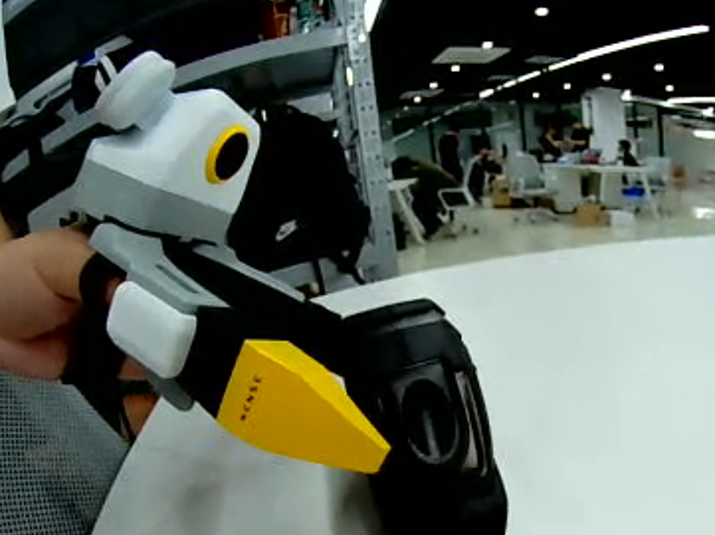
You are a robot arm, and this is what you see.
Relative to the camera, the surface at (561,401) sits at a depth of 22.3 centimeters.
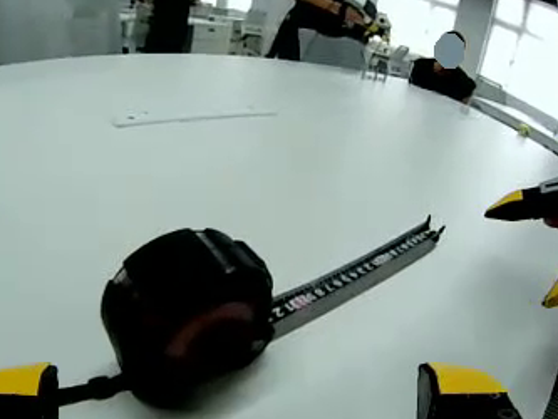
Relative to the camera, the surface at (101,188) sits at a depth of 31.9 centimeters.
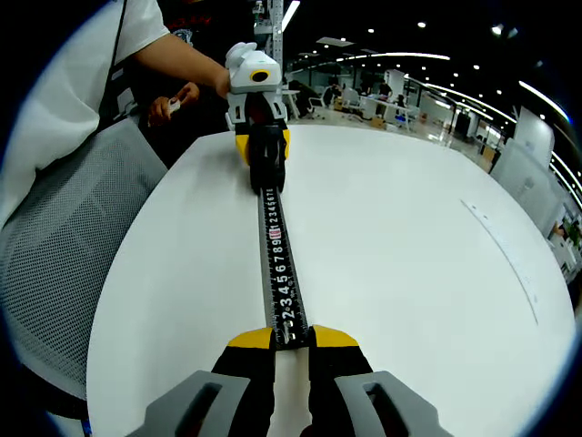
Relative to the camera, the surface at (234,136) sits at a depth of 51.4 centimeters.
